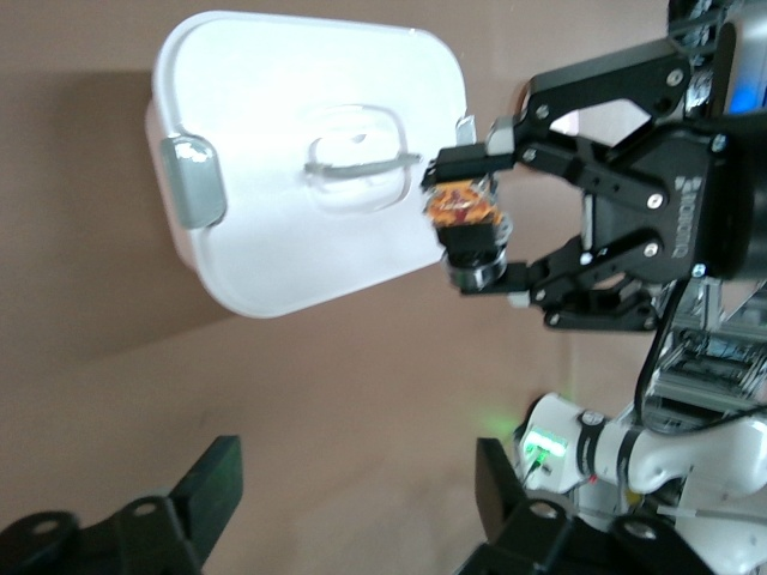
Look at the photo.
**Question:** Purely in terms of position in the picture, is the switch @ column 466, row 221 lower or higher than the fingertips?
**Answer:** higher

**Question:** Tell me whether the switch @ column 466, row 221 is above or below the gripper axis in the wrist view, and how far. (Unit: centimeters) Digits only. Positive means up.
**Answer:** +9.4

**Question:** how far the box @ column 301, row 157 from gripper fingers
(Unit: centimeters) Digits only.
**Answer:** 29.4

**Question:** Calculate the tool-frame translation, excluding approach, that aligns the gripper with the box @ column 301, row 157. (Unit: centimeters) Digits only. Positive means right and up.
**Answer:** (-6.3, +15.6)

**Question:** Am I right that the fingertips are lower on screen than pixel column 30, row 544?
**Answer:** nope

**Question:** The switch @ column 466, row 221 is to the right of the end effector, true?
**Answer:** yep

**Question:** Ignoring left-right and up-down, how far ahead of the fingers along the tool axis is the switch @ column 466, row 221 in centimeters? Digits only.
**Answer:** 11.2

